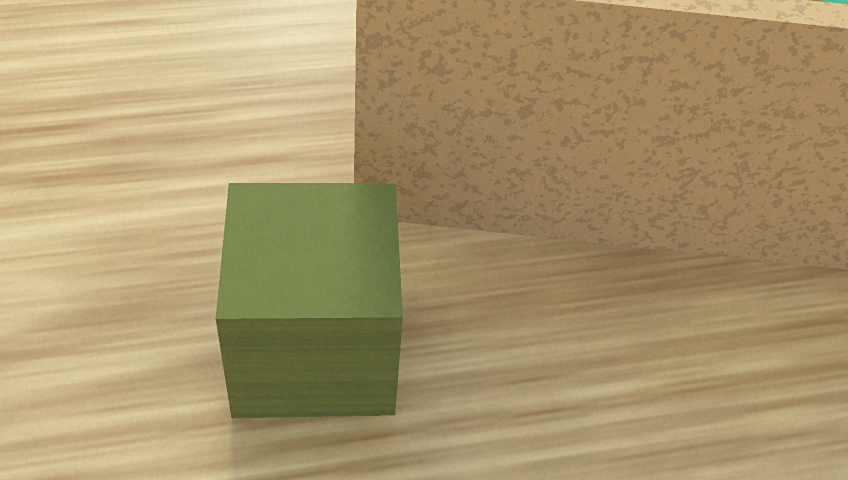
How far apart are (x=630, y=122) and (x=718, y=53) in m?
0.026

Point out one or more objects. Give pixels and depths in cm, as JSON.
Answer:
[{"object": "block", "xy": [310, 300], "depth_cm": 20.0}]

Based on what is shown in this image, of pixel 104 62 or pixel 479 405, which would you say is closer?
pixel 479 405

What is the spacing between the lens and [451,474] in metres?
0.218

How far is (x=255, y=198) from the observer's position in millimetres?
217

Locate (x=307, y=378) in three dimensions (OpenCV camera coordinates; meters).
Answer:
(-0.025, 0.030, 0.214)

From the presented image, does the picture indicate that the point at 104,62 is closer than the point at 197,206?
No

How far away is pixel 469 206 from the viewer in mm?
259

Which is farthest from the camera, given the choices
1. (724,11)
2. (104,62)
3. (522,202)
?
(104,62)

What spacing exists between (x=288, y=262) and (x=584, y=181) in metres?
0.082

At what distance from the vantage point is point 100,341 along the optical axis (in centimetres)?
23.5

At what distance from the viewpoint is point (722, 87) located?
0.732ft

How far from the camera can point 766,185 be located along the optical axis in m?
0.245

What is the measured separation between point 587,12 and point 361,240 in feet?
0.223

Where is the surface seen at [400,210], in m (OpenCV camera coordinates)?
(-0.006, -0.008, 0.263)

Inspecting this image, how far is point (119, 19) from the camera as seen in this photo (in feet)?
1.032

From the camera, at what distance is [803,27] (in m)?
0.209
